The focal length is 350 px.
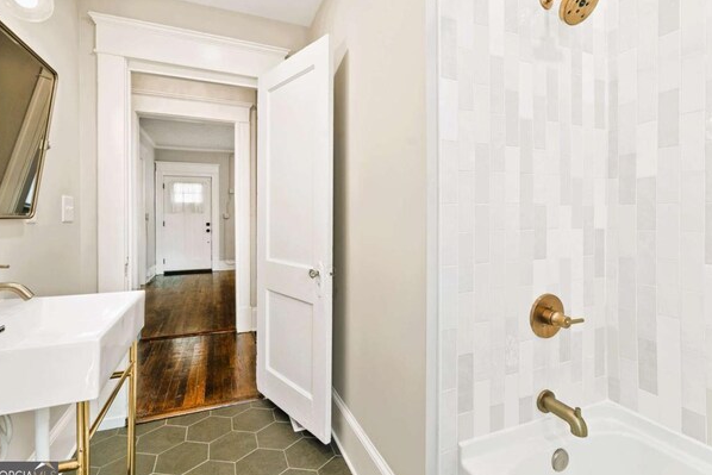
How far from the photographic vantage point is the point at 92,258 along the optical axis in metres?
2.10

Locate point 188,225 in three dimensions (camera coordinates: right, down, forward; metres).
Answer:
(-3.41, -0.25, 7.18)

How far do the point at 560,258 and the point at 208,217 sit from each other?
713 cm

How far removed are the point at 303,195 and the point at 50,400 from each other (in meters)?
1.29

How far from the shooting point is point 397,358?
1.30 meters

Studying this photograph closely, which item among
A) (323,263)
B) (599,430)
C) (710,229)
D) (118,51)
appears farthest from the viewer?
(118,51)

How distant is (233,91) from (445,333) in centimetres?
310

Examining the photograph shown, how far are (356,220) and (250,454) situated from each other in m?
1.28

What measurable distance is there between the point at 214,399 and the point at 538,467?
192cm

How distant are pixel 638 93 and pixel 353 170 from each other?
1146 millimetres

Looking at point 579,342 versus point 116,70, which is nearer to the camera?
point 579,342

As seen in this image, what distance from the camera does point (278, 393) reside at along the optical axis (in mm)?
2100

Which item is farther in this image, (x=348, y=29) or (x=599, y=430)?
(x=348, y=29)

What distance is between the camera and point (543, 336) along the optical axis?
1.20 meters

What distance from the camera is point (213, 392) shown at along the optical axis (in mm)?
2371

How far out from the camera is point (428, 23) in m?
1.06

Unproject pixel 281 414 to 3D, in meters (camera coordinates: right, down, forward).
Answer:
(-0.45, 1.08, 2.14)

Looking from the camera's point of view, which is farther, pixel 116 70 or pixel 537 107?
pixel 116 70

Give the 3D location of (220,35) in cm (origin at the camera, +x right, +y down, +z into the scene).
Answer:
(-93, -140, 241)

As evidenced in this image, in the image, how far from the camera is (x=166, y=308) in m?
4.38

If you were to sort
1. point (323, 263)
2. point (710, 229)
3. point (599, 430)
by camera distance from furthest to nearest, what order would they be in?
1. point (323, 263)
2. point (599, 430)
3. point (710, 229)

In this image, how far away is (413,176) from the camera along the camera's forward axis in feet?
3.88

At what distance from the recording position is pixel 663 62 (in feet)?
3.61
